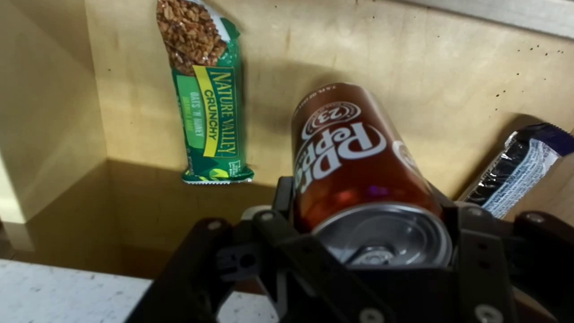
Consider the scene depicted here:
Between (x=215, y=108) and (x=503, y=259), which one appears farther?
(x=215, y=108)

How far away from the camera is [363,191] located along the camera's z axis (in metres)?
0.119

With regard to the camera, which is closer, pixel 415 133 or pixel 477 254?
pixel 477 254

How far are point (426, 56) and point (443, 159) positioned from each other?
85 mm

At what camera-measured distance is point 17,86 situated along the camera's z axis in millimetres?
159

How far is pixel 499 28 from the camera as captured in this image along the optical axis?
20.0 centimetres

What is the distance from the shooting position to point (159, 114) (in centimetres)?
24.1

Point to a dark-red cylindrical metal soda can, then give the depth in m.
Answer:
(363, 174), 0.125 m

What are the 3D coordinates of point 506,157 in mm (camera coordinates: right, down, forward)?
(154, 0, 233)

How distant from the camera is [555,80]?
0.711 ft

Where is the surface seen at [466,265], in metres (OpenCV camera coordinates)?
(0.045, 0.028, 0.084)

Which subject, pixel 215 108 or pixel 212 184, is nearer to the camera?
pixel 215 108

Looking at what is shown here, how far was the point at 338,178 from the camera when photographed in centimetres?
12.7

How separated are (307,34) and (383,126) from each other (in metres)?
0.088

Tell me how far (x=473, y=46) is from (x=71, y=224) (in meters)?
0.293

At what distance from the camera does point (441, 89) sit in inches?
8.78

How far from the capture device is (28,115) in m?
0.169

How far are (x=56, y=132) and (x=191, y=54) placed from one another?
0.093 m
